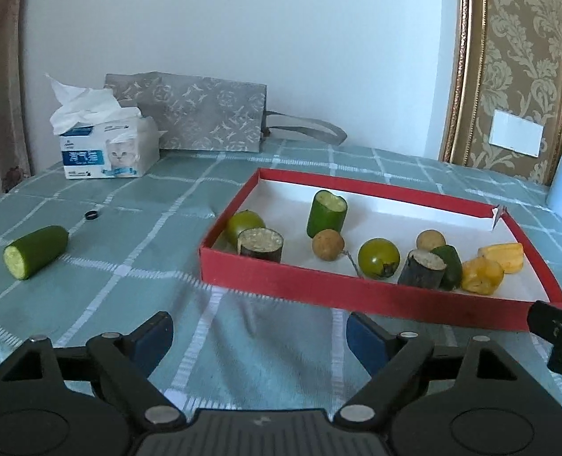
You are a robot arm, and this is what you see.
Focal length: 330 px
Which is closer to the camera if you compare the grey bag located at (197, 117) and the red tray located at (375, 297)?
the red tray
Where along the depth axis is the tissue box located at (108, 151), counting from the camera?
40.8 cm
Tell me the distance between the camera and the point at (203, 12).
70.1 cm
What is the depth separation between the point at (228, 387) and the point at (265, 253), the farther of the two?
6.6 cm
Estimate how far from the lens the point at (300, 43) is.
72.8 cm
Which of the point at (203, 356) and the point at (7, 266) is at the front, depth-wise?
the point at (203, 356)
